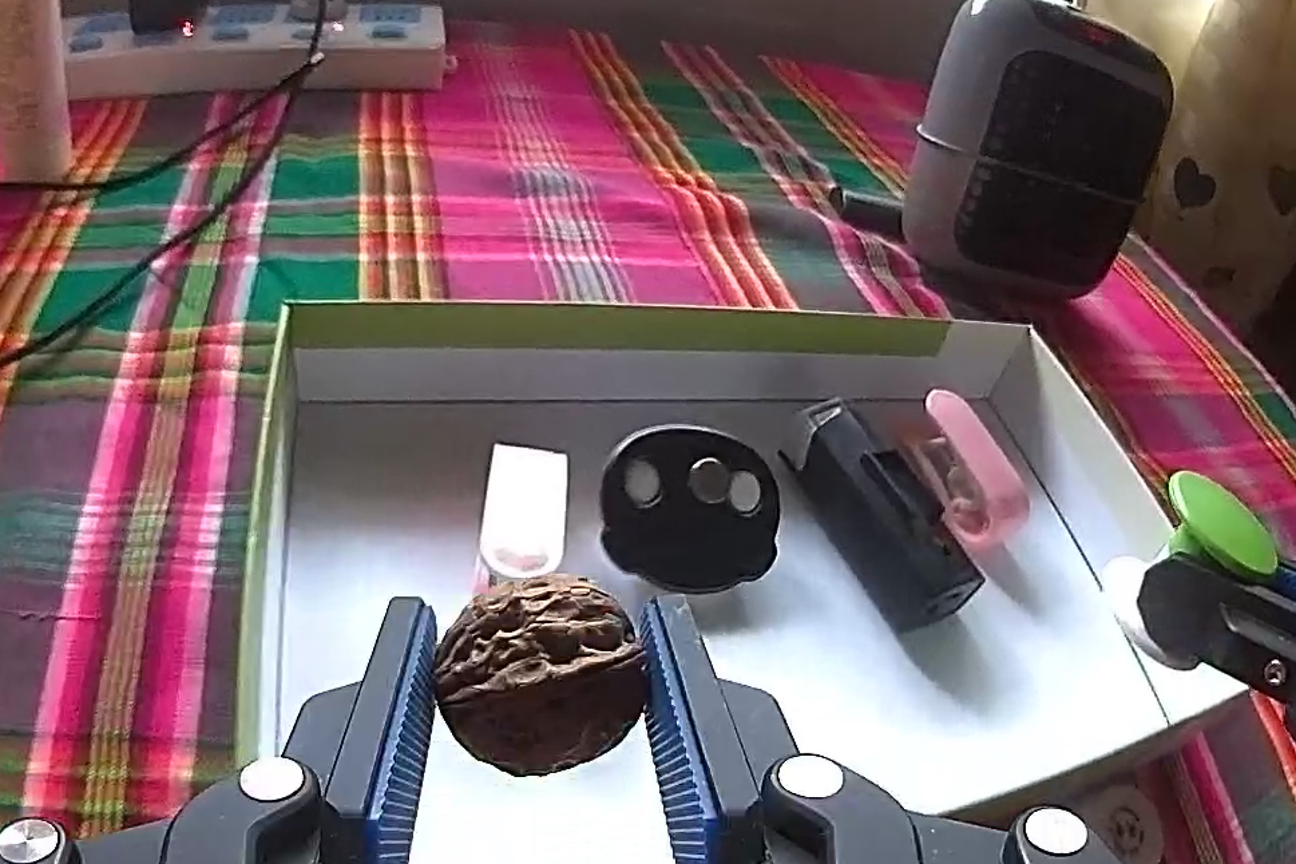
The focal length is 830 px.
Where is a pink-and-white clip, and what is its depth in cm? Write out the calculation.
Pixel: (524, 506)
Opposite edges: (480, 516), (564, 525)
Size in the image = √((564 - 480)² + (525 - 516)²) = 84 px
True size ≈ 1.8 cm
Distance = focal length · true size / size in the image = 830 · 1.8 / 84 = 17.8 cm
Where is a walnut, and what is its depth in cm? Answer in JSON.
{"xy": [541, 689], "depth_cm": 10.4}
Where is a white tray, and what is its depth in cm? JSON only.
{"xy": [1059, 385], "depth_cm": 23.2}
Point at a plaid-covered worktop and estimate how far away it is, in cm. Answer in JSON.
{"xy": [3, 439], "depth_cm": 20.2}
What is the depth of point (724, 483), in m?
0.192
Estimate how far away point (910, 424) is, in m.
0.251
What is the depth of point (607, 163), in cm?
36.3
